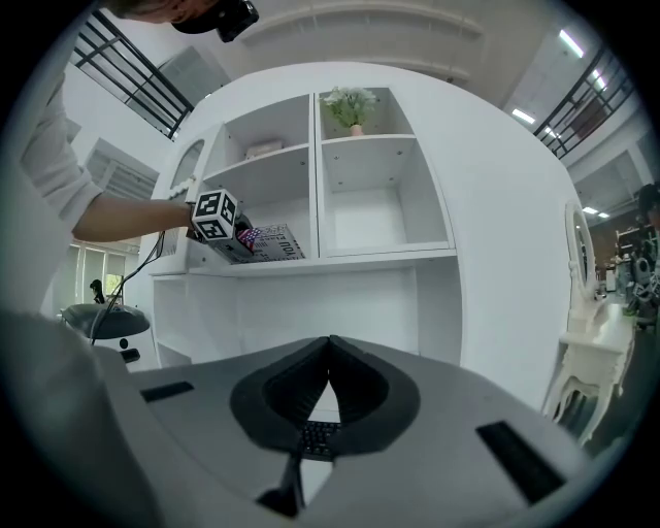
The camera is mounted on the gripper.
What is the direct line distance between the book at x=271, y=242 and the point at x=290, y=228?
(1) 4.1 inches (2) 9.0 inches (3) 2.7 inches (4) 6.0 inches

2

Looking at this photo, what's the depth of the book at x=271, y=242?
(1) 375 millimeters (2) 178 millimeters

1

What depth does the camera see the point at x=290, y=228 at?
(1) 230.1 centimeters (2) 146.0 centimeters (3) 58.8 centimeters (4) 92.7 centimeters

3

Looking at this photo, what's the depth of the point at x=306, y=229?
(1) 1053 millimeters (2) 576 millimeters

2

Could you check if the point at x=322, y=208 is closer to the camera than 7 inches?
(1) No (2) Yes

1

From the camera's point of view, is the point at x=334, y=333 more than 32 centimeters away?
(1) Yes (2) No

1

